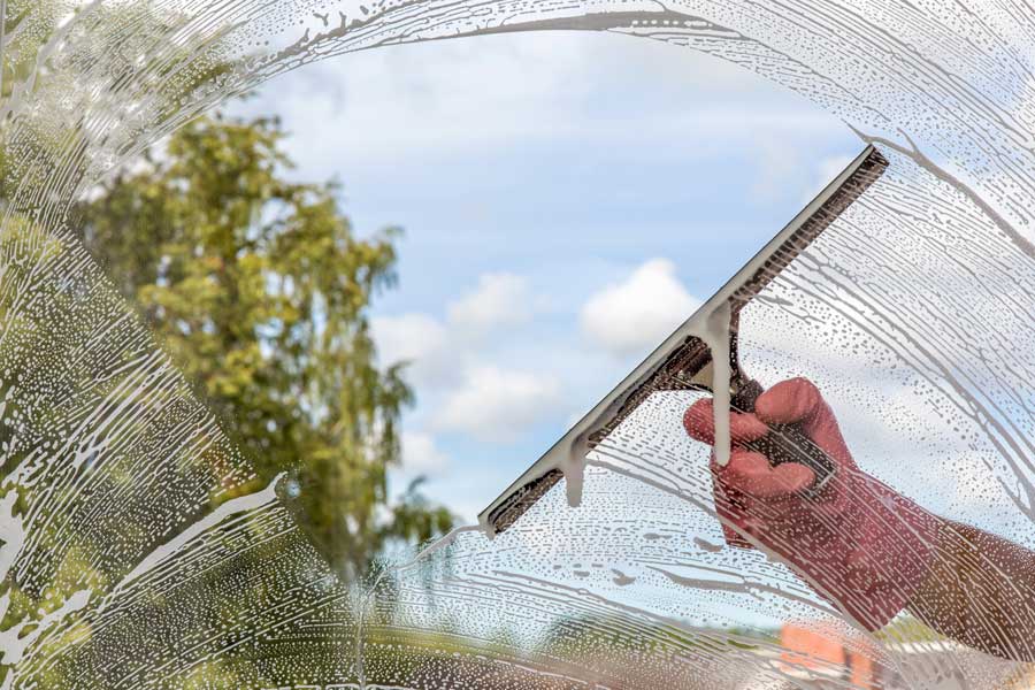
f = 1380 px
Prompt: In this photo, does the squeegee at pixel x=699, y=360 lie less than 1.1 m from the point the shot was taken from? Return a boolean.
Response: True

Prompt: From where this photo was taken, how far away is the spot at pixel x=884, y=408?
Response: About 0.835 m

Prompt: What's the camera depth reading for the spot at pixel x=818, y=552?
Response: About 0.827 m

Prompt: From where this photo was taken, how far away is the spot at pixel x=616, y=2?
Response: About 0.850 m

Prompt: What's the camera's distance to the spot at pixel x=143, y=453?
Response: About 0.864 m

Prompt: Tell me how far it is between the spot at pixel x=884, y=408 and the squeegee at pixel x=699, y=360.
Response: About 0.118 m

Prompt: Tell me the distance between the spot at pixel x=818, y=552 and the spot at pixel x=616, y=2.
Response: About 0.355 m

